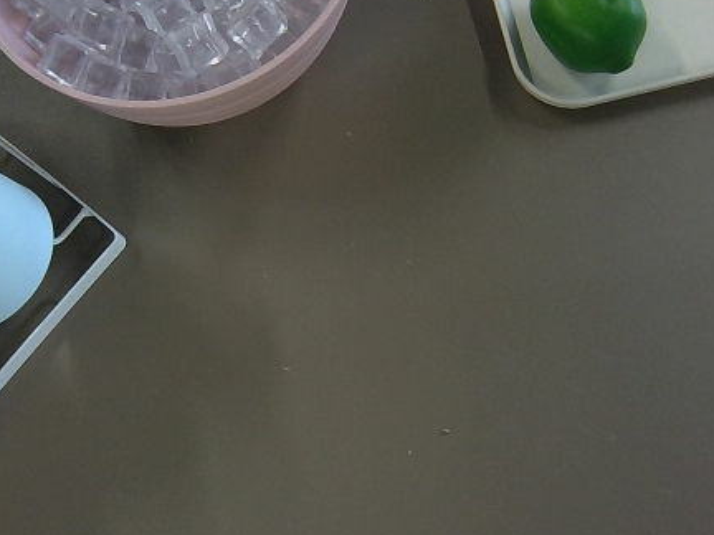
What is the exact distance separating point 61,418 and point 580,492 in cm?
27.5

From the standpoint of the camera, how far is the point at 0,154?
442 millimetres

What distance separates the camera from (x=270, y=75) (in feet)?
1.154

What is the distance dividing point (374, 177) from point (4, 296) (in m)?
0.203

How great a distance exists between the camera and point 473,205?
42.4 centimetres

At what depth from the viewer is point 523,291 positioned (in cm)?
41.3

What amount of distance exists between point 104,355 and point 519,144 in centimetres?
25.7

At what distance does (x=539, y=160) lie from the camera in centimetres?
42.8

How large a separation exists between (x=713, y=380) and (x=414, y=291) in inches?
6.22

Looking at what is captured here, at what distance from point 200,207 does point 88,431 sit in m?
0.137

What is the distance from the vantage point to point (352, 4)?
1.491ft

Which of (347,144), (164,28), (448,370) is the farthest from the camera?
(347,144)

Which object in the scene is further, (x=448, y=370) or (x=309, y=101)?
(x=309, y=101)

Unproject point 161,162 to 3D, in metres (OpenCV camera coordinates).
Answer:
(-0.113, -0.061, 0.440)

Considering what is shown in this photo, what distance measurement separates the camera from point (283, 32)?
0.371m

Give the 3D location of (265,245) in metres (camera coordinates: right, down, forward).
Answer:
(-0.051, -0.012, 0.426)

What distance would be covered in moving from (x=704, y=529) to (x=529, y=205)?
184mm

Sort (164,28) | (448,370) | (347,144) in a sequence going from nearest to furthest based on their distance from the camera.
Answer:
1. (164,28)
2. (448,370)
3. (347,144)

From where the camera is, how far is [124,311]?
42.2 centimetres

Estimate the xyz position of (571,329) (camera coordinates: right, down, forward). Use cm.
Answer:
(11.2, 3.2, 40.7)

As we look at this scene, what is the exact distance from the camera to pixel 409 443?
0.399 m

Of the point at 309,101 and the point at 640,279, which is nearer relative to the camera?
the point at 640,279

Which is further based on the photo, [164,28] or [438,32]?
[438,32]
